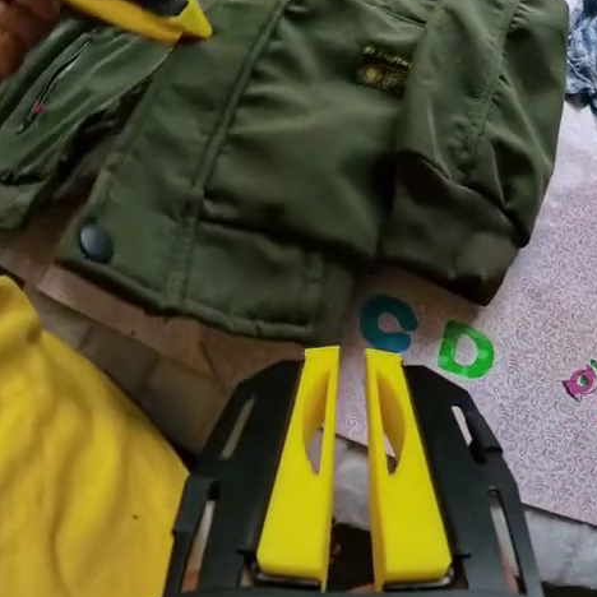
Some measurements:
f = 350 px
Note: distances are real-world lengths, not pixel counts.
What's the spatial distance between pixel column 387, row 304 and pixel column 496, row 382?

Estimated: 9.1 cm.

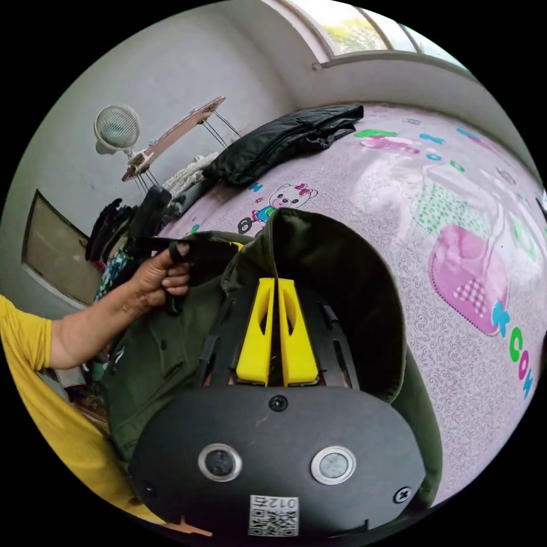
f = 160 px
What's the spatial distance between pixel column 281, row 154 and pixel column 141, row 348?

Estimated: 53.4 cm.

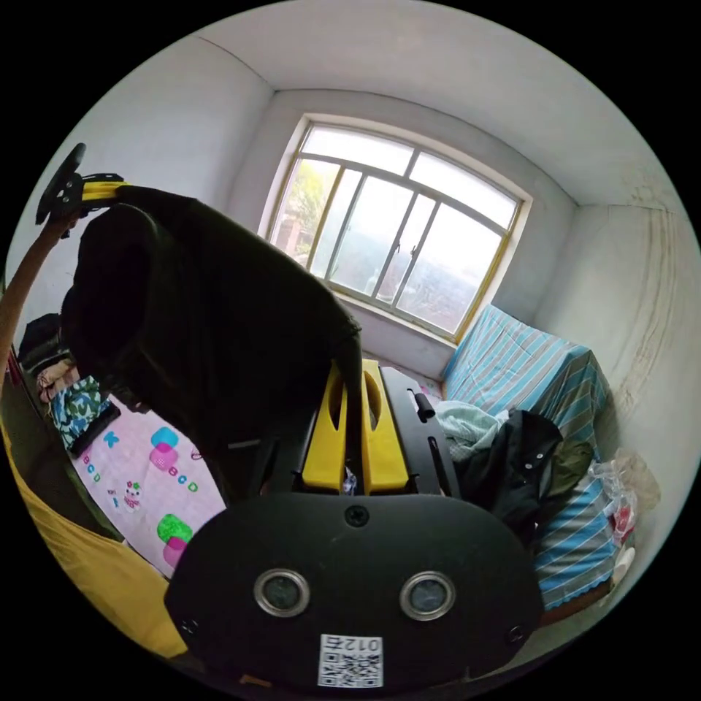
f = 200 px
What's the spatial distance between pixel column 389, row 504 and pixel column 350, row 511?

Estimated: 1.1 cm.

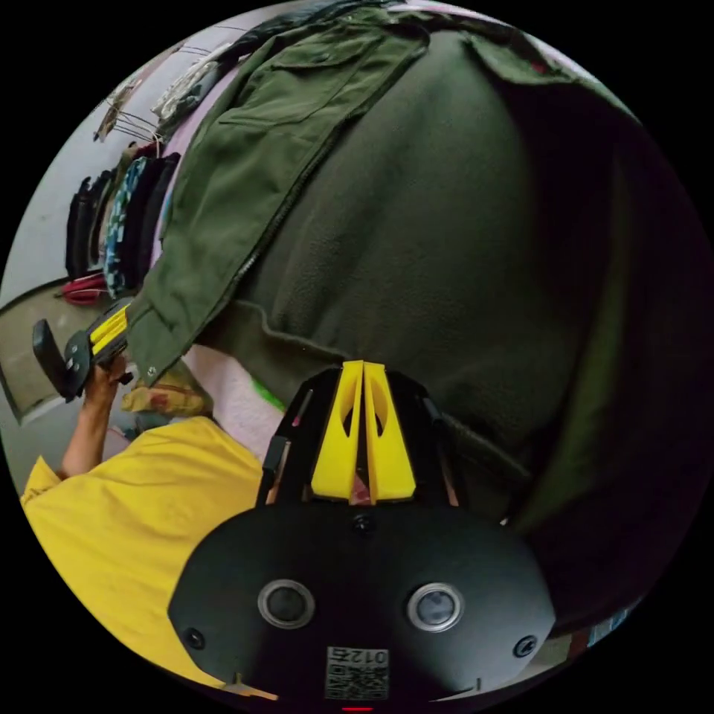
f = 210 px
What's the spatial distance between pixel column 441, row 521 and pixel column 393, row 535?

Estimated: 1.3 cm.

